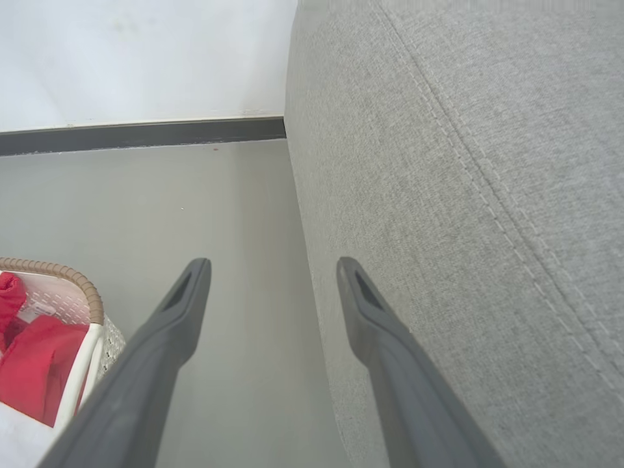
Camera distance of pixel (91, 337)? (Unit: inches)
I'd estimate 9.3 in.
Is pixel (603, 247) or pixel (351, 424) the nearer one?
pixel (603, 247)
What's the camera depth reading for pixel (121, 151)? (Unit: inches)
21.7 in, roughly.
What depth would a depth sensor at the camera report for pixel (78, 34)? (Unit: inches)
Somewhere near 16.1 in.
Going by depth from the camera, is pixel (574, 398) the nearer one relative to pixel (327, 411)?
Yes
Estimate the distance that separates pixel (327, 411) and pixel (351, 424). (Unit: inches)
~5.9 in
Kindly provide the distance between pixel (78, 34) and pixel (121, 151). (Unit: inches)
~7.4 in
